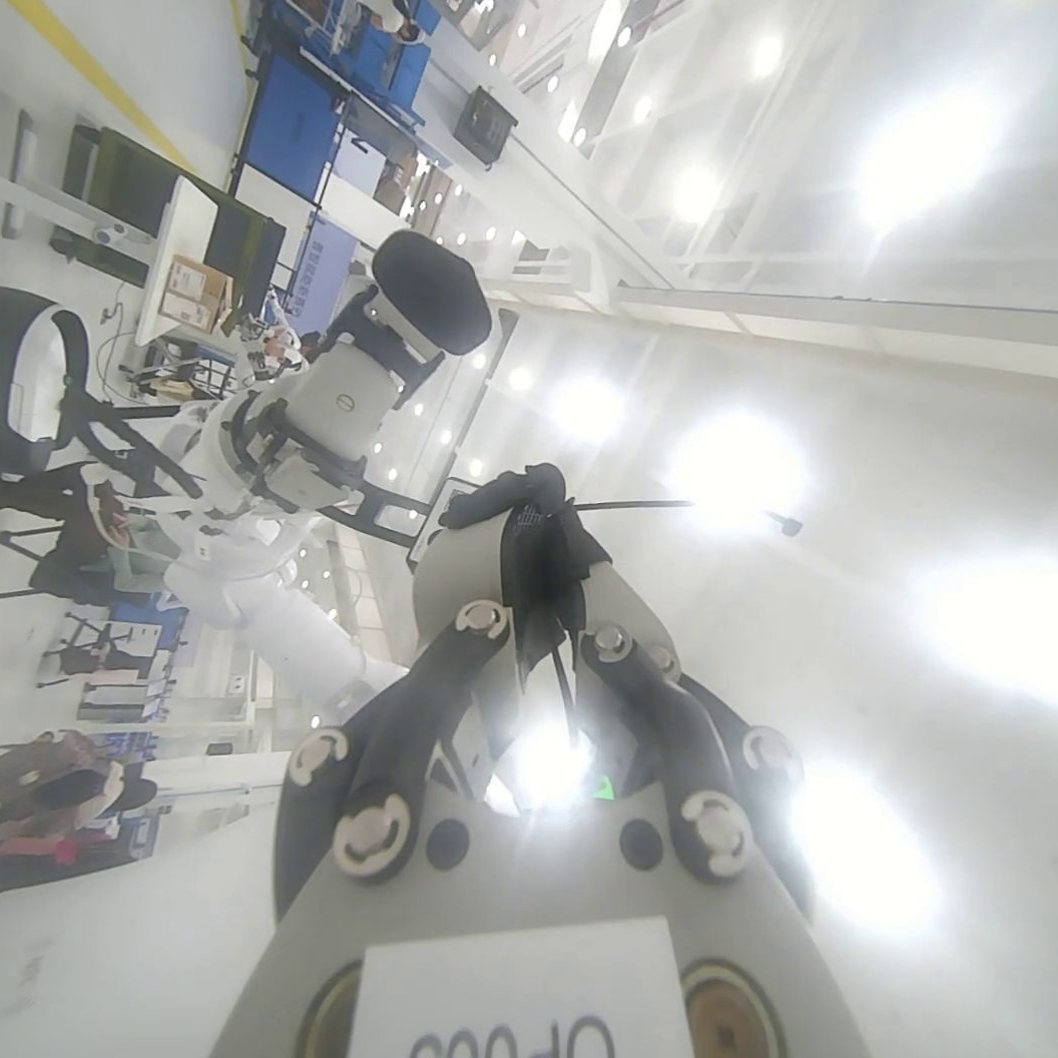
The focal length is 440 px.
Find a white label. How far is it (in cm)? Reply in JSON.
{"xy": [599, 990], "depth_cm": 4.9}
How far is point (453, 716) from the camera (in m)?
0.078
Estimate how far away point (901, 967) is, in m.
3.905
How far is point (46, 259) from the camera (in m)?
2.277
